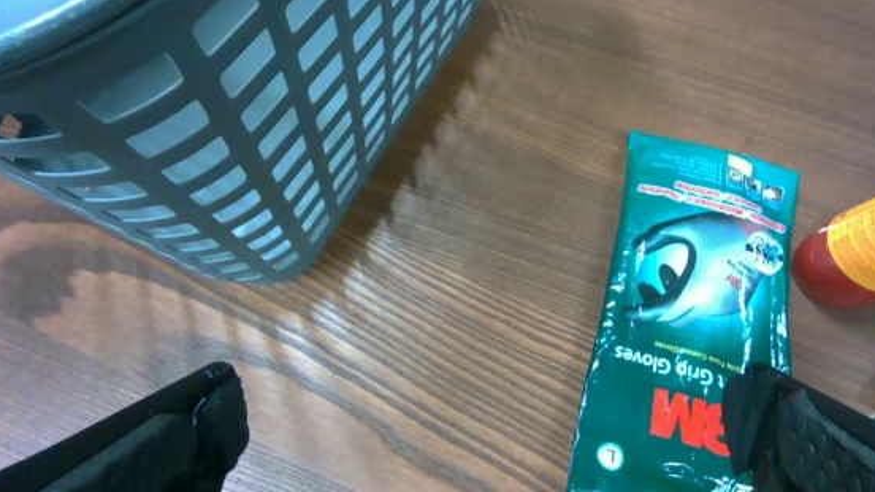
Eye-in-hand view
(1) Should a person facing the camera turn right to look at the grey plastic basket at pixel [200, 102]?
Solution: yes
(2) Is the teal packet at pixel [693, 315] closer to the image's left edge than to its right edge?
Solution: no
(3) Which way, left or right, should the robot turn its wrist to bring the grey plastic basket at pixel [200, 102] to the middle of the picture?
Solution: left
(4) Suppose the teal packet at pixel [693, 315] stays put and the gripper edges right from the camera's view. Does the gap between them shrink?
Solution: yes
